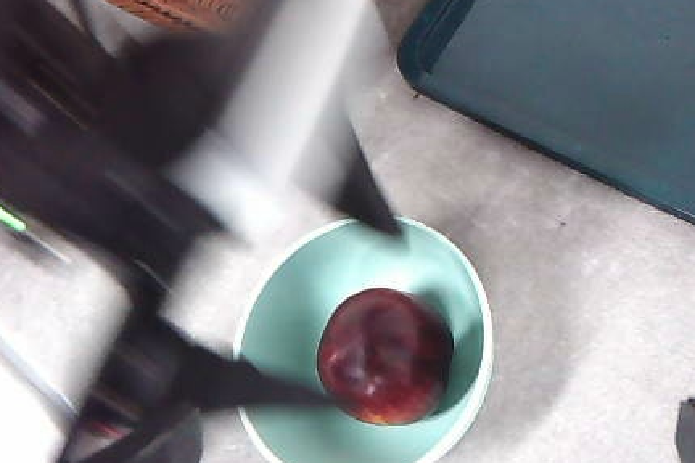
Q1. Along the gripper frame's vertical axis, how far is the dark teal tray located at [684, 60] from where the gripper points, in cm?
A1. up by 2.9

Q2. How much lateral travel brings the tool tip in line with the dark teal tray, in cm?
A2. right by 12.3

